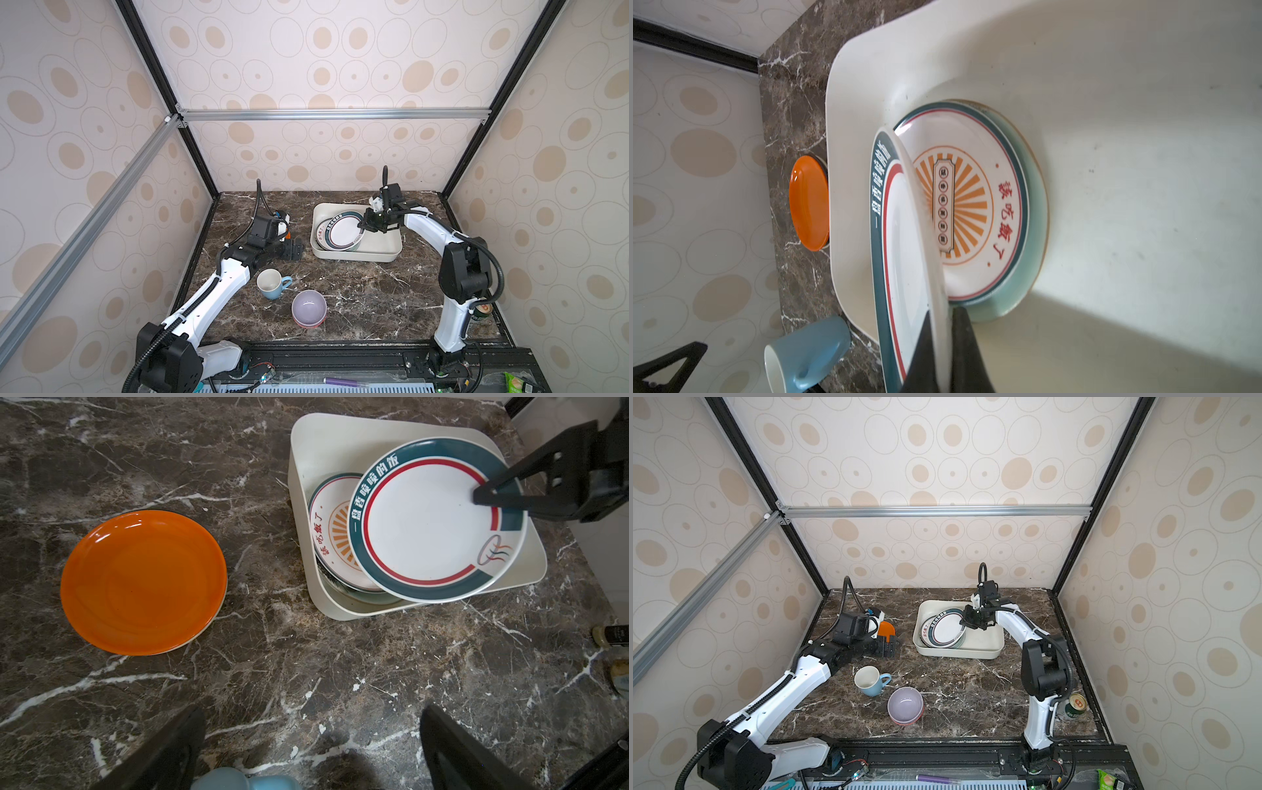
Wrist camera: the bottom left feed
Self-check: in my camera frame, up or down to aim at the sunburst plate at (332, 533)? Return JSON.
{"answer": "up"}
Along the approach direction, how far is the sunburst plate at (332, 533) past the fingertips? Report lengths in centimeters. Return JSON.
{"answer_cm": 25}
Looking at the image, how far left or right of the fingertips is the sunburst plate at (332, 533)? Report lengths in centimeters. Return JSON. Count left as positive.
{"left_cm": -3}
